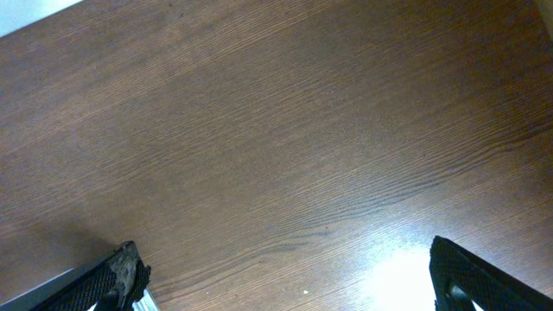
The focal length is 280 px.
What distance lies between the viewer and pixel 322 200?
37.1 cm

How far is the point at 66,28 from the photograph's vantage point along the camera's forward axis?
37.6cm

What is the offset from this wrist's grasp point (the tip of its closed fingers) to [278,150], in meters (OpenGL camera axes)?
(0.006, 0.040, -0.277)

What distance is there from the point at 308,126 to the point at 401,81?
0.452 ft

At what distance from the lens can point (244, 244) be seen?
372mm

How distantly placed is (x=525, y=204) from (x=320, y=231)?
0.275m

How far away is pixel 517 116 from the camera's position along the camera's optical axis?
36.9 centimetres

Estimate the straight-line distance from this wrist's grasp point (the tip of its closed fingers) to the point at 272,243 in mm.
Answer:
289

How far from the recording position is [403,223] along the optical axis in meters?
0.370

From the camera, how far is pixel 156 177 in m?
0.373

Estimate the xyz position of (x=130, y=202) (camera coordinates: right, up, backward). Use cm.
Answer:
(-19.2, -6.4, -37.4)

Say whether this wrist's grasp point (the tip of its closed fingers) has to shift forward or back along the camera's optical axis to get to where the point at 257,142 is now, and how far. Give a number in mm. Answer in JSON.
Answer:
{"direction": "forward", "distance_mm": 277}

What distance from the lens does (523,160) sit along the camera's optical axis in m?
0.369

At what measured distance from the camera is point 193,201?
37.3 centimetres

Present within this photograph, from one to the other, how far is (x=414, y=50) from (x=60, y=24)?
47.8 centimetres

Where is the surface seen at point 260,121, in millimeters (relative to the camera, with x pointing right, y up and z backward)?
(-18, 44, -372)

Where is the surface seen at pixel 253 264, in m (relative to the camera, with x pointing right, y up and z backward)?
(-0.027, -0.147, -0.372)

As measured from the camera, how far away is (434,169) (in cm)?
37.0

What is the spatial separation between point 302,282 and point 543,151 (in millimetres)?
363

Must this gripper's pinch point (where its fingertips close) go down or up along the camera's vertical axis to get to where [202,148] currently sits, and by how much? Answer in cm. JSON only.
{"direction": "up", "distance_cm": 4.3}

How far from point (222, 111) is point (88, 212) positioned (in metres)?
0.226

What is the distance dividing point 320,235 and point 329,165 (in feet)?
0.307
